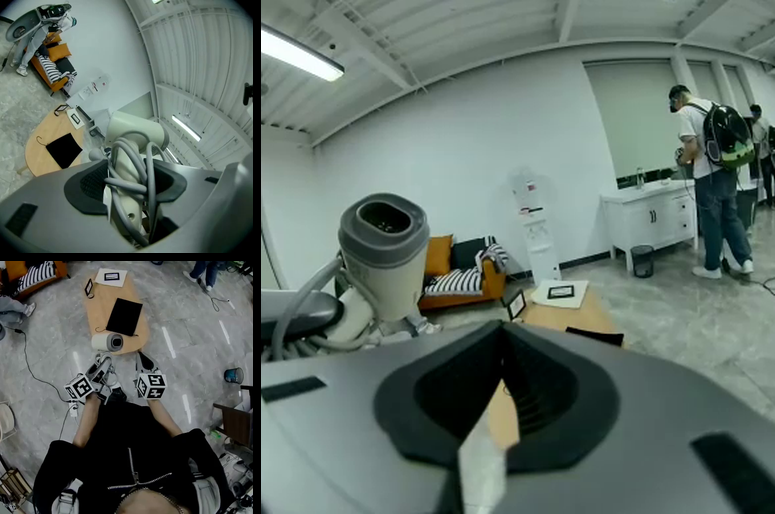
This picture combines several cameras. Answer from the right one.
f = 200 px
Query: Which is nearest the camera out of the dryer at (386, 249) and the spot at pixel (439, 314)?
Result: dryer at (386, 249)
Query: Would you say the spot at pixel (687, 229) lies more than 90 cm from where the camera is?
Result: Yes.
